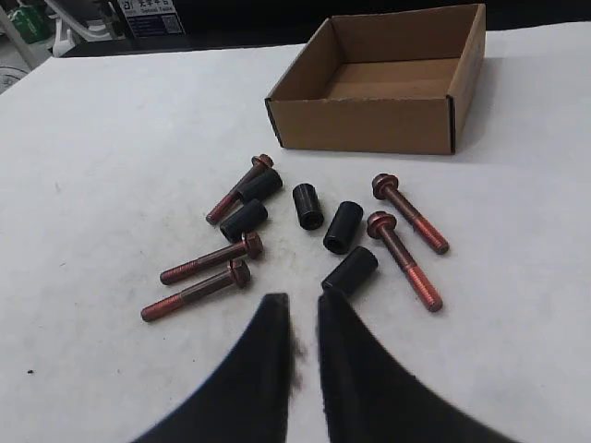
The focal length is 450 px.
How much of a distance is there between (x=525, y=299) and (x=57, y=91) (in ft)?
2.005

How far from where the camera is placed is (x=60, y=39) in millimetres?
1324

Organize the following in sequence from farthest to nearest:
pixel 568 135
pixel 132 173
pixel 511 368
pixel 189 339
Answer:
pixel 132 173, pixel 568 135, pixel 189 339, pixel 511 368

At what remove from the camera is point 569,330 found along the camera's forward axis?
0.728ft

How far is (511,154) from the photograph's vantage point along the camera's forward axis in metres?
0.321

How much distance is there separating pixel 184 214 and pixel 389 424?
1.011 ft

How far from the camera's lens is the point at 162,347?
0.269 metres

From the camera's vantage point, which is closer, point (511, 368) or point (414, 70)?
point (511, 368)

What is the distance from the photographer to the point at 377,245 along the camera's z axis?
29.0cm

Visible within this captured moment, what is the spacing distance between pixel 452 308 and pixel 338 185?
0.426 feet

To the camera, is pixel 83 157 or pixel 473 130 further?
pixel 83 157

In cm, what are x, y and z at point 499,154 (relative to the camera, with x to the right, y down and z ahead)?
(14.1, -3.4, 32.4)

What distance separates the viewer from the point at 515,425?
19.8 centimetres

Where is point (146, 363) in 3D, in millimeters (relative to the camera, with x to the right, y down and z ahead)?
(-89, 93, 264)

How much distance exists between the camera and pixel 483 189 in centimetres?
30.3

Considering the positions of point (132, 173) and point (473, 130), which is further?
point (132, 173)

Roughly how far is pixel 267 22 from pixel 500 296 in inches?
20.57

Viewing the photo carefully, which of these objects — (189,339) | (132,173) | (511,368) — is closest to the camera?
(511,368)

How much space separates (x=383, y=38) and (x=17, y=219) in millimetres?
373

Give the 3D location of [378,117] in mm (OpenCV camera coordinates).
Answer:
(57, -62, 333)

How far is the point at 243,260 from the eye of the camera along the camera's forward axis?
0.291 metres

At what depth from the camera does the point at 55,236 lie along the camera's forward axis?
373 mm

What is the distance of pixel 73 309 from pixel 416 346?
0.738ft
